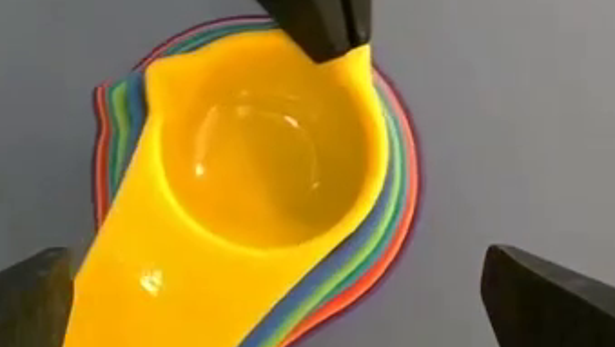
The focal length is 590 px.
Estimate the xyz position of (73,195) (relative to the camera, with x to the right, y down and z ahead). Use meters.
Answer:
(-0.078, 0.007, 0.189)

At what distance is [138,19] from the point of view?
0.209 m

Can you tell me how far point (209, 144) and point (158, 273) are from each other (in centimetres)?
3.2

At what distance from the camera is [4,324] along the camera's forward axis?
75 millimetres

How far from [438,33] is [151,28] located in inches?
4.08

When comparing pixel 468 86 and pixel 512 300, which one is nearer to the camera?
pixel 512 300

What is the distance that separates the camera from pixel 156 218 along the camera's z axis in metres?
0.125

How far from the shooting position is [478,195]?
0.678 ft

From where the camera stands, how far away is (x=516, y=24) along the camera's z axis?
0.741ft

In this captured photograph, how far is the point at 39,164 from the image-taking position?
7.47 inches

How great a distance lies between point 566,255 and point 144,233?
5.71 inches

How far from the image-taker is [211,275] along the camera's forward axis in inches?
4.93

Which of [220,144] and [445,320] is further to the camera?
[445,320]

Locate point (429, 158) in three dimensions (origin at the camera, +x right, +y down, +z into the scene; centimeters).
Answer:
(4.1, -0.5, 20.8)

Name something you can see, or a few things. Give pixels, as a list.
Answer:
- yellow cup [238, 191]

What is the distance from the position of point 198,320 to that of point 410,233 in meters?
0.095

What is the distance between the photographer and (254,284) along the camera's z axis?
0.126 metres

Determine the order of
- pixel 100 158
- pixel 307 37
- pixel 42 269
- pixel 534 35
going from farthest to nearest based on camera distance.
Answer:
pixel 534 35 > pixel 100 158 > pixel 307 37 > pixel 42 269
